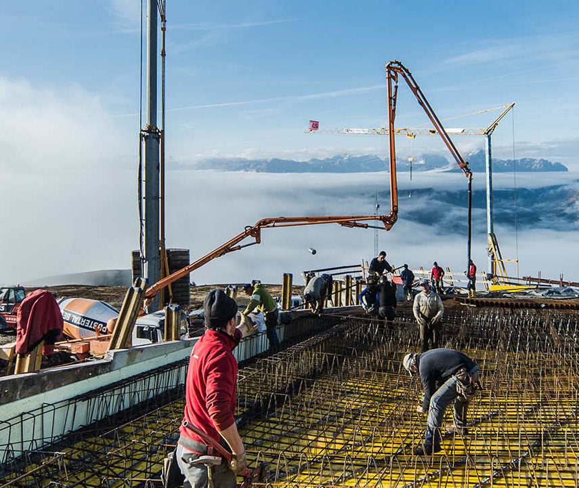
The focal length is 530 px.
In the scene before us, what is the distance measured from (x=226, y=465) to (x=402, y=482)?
6.48ft

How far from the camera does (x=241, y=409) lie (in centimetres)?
620

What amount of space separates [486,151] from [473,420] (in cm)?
3491

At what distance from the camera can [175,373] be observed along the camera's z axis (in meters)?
6.99

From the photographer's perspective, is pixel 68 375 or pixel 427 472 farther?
pixel 68 375

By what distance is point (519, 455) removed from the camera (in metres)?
4.29

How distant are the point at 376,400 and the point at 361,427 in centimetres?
87

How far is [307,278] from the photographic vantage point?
13055mm

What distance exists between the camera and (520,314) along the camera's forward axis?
12.7 m

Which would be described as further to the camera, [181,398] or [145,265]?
[145,265]

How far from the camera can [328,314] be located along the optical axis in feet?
35.9

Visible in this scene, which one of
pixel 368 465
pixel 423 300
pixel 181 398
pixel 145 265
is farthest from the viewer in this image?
pixel 145 265

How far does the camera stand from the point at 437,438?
495 centimetres

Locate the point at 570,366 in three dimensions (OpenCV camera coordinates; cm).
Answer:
(391, 170, 743)

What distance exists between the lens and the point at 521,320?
1223 cm

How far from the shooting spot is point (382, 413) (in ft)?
19.4

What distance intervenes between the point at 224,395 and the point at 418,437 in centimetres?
313

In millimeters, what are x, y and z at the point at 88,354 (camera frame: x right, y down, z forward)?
(-2789, 1526, 7406)

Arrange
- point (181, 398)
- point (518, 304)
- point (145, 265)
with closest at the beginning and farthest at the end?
point (181, 398), point (145, 265), point (518, 304)

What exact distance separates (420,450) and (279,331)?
5227 millimetres

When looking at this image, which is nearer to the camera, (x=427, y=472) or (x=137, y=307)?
(x=427, y=472)

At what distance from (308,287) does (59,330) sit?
5.37 m

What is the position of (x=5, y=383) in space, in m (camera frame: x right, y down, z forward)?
(-2.50, 1.23, 4.70)
